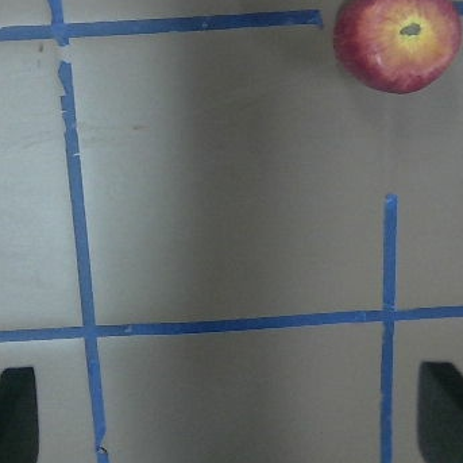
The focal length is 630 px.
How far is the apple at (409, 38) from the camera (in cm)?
38.6
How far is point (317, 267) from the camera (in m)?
0.492
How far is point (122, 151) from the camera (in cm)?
46.8
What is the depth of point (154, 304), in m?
0.498
